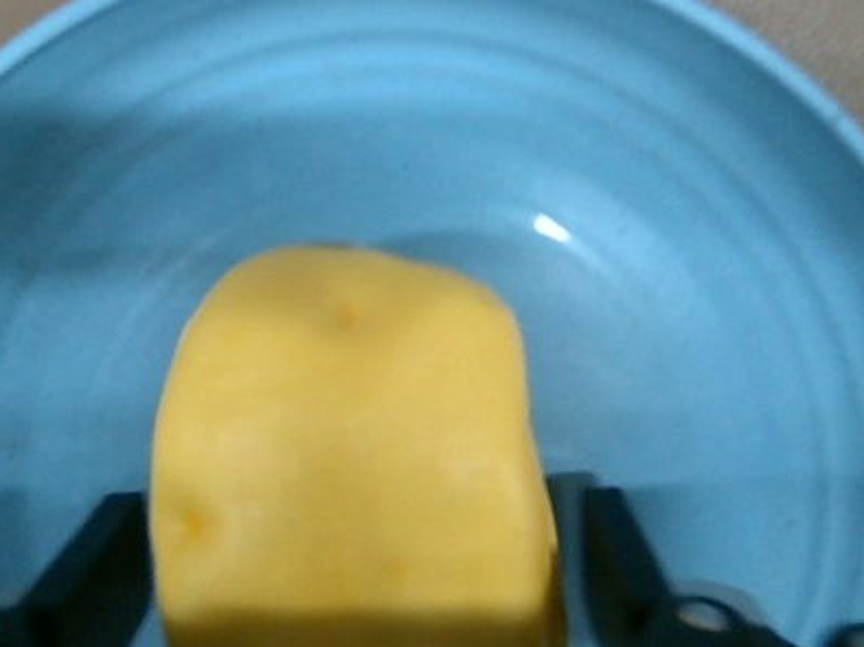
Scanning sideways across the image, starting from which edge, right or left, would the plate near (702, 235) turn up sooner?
right
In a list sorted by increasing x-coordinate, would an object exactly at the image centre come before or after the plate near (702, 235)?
before
